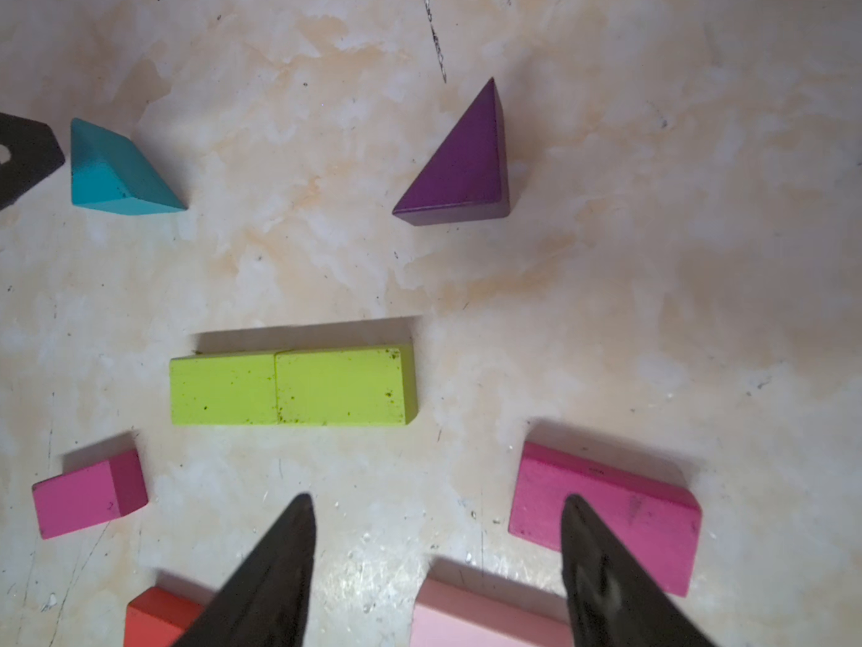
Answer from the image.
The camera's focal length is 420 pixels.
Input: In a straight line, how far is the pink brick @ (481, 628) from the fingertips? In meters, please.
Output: 0.093 m.
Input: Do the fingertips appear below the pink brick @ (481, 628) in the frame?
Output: No.
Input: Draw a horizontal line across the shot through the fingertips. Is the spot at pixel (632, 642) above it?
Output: No.
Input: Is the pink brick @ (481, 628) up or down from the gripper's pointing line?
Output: Down.
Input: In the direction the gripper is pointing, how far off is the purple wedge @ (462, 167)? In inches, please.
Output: 3.4 in.
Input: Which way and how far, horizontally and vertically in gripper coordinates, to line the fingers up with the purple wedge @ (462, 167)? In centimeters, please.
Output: Right: 1.0 cm, then up: 5.7 cm.
